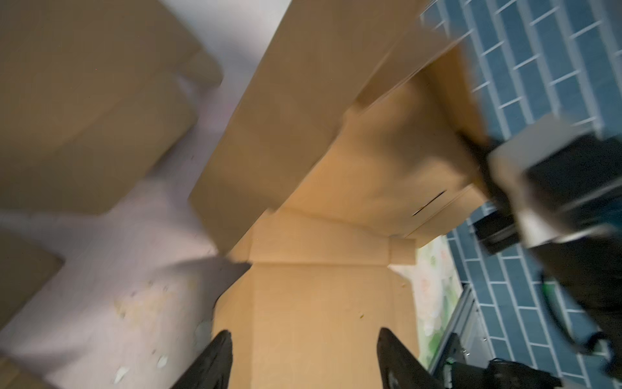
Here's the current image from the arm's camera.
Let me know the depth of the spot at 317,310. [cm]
25.4 centimeters
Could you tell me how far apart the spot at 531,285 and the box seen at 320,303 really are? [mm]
627 millimeters
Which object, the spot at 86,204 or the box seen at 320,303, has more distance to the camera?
the box seen at 320,303
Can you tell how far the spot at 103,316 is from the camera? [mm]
143 millimeters
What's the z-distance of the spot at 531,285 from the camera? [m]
0.544 meters
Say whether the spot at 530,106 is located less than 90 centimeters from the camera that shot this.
yep
